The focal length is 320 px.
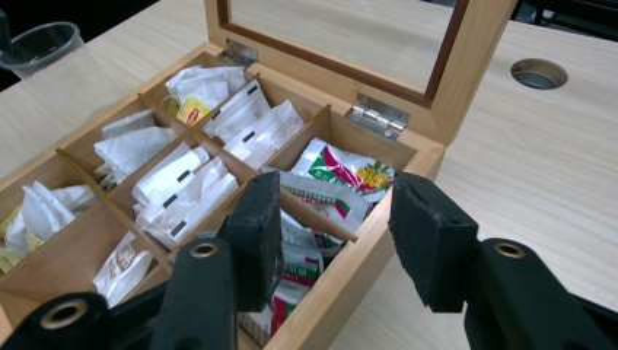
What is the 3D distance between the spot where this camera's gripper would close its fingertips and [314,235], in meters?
0.053

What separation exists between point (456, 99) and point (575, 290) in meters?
0.148

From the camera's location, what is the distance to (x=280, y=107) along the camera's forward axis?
23.6 centimetres

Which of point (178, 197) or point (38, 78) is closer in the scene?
point (178, 197)

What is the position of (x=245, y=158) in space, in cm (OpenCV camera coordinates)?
(-4.4, -1.1, 22.1)

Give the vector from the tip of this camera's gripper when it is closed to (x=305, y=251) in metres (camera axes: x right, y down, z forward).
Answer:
(-0.010, 0.031, 0.042)

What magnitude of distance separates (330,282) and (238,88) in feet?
0.584

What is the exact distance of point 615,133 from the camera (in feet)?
0.869

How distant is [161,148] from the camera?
235mm

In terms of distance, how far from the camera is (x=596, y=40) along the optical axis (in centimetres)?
33.6

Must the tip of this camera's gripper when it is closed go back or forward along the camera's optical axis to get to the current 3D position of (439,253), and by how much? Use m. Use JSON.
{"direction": "back", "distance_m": 0.042}

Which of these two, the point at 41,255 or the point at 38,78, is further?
the point at 38,78

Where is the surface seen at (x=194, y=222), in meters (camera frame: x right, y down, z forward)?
(-0.064, 0.027, 0.177)

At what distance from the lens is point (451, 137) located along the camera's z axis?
0.605ft

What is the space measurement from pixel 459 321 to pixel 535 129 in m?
0.187

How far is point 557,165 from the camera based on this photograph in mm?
254

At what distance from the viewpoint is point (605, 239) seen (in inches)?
8.49

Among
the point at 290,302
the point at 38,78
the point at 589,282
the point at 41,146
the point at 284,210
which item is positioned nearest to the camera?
the point at 290,302

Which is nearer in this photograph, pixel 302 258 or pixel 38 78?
pixel 302 258

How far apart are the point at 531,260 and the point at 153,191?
0.676 ft

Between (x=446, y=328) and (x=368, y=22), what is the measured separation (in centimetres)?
20.2

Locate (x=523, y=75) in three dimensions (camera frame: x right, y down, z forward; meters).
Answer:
(0.224, -0.103, 0.326)

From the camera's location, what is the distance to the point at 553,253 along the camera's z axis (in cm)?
21.5

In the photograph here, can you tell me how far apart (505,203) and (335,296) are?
0.561 ft

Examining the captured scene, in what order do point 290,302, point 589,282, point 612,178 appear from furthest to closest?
point 612,178, point 589,282, point 290,302

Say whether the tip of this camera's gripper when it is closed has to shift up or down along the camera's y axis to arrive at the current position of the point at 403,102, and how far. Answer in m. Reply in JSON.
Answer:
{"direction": "up", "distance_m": 0.050}

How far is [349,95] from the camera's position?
0.215m
